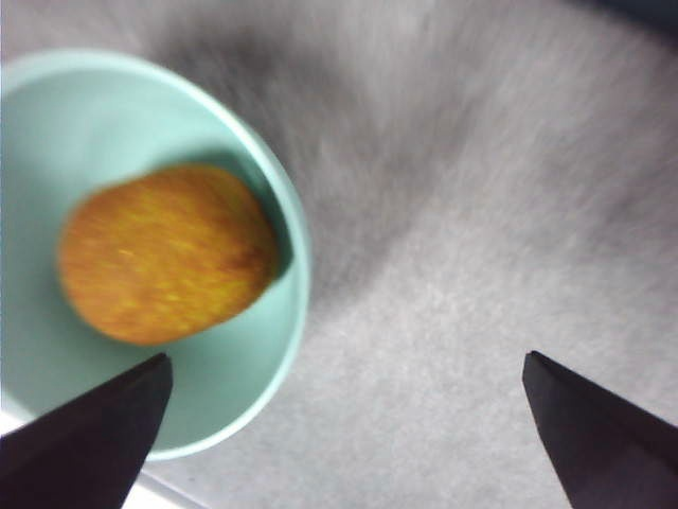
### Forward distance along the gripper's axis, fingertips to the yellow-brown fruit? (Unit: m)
0.031

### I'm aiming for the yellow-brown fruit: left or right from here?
left

